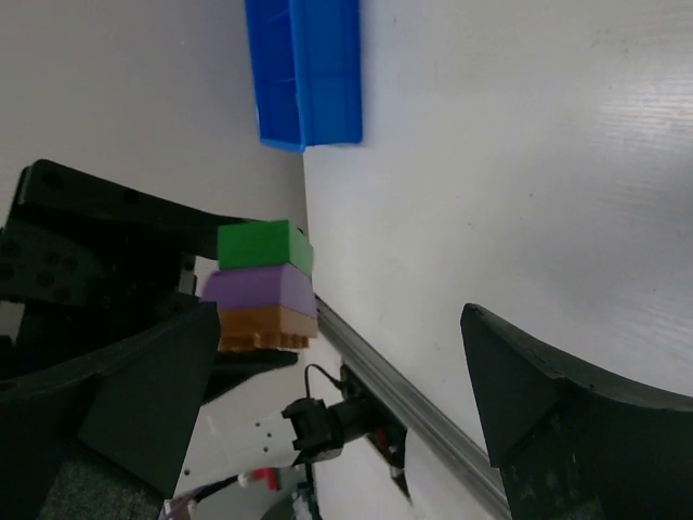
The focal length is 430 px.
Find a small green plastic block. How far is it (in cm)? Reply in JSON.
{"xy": [251, 244], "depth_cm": 17.8}
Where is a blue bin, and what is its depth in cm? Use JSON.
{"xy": [304, 40], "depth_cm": 48.3}
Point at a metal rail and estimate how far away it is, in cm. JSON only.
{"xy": [456, 450], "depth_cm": 49.7}
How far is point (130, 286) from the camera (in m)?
0.21
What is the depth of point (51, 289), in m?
0.19
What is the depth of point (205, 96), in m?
0.71
